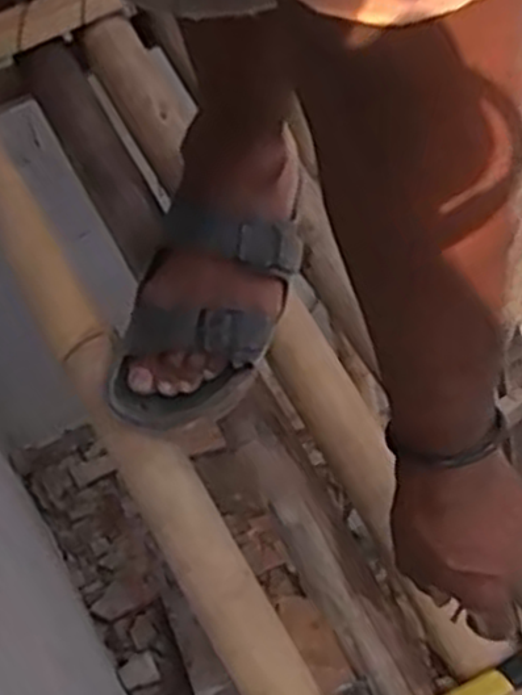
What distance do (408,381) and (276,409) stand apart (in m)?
0.341

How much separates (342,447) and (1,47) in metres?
0.496

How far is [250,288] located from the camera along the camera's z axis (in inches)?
29.58

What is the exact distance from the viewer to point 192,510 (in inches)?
29.03

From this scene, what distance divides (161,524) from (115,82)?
16.68 inches

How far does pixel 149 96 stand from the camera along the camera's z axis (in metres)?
0.910

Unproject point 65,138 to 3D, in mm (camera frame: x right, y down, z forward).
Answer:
(-179, -186, 926)

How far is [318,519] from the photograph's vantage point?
0.731 meters

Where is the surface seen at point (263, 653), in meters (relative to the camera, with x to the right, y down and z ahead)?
(0.002, 0.228, 0.684)

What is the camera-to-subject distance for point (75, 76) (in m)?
0.927

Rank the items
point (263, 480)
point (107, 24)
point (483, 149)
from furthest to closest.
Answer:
point (107, 24) > point (263, 480) > point (483, 149)

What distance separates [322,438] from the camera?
0.760 meters

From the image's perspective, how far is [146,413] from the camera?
2.483 ft

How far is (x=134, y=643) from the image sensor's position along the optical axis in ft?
9.039

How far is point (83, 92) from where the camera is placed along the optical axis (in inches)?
36.14

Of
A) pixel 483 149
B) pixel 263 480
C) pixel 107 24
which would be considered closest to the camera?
pixel 483 149

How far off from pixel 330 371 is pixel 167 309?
13.7cm

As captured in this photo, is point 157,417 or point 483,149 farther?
point 157,417

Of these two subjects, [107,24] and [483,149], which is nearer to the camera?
[483,149]

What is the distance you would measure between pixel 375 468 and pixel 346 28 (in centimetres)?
50.5

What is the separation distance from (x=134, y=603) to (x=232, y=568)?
2264mm

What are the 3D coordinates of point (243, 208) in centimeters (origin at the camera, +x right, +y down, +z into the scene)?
(-1.2, -9.9, 73.3)
